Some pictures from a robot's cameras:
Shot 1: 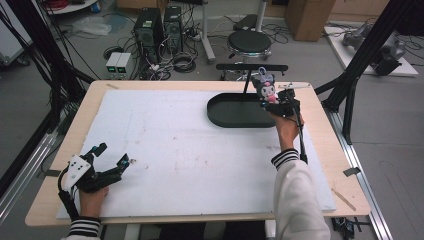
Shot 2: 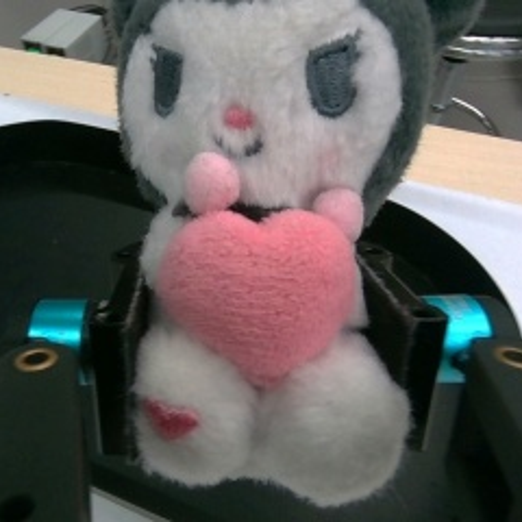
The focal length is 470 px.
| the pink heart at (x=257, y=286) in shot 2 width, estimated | 2.9 cm |
